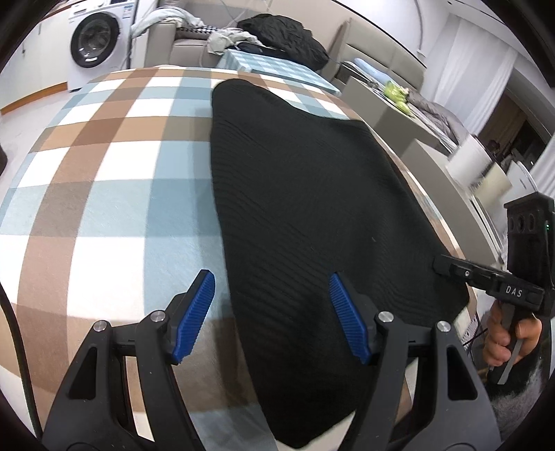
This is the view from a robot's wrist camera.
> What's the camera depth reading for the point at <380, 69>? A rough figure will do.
212 cm
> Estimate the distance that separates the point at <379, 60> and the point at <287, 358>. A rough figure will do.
334 cm
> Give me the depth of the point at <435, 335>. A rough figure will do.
5 cm
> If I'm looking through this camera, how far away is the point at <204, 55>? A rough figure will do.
122 cm
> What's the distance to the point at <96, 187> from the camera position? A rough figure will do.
17 cm
